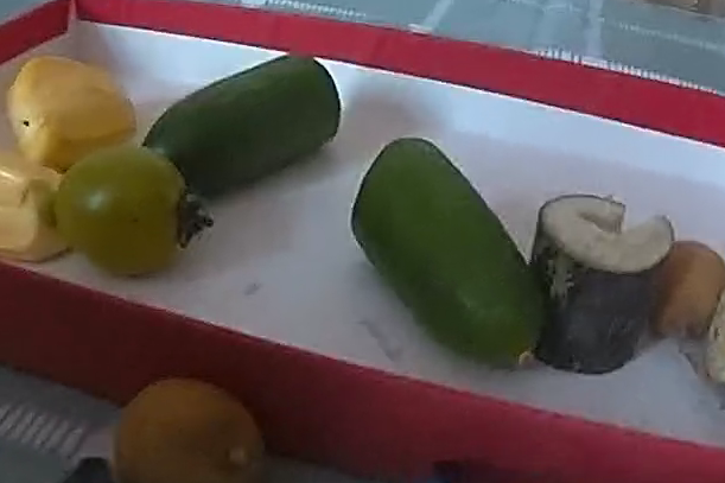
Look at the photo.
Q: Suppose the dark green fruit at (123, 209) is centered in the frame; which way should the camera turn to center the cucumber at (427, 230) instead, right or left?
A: right
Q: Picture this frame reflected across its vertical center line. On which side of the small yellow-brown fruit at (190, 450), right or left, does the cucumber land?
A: left
